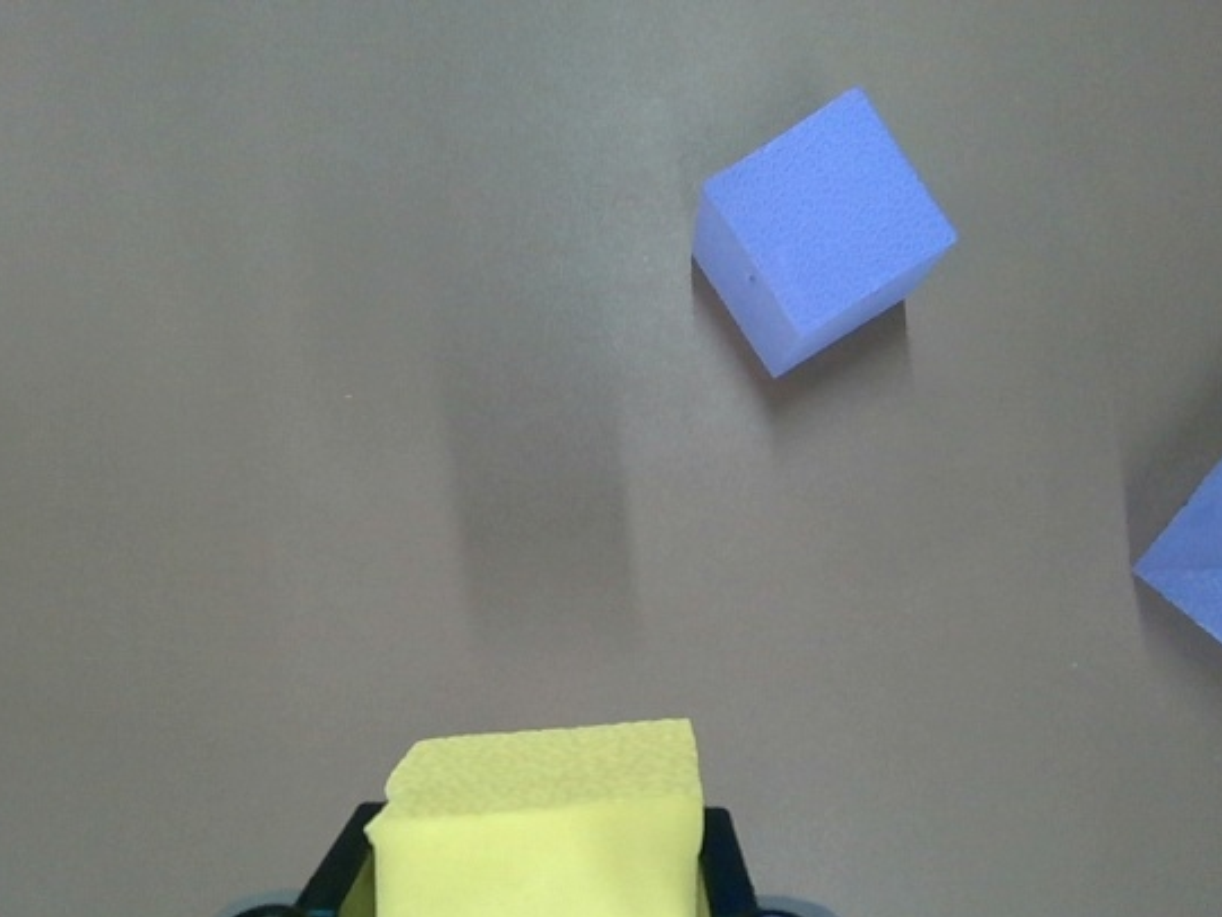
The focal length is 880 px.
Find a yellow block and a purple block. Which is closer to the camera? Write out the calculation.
Yellow block: at (536, 852), depth ≈ 13.9 cm
Purple block: at (818, 231), depth ≈ 28.1 cm
Depths: 13.9 < 28.1
Closer: yellow block
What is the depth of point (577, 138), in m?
0.346
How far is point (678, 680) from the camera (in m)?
0.340
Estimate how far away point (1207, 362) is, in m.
0.332
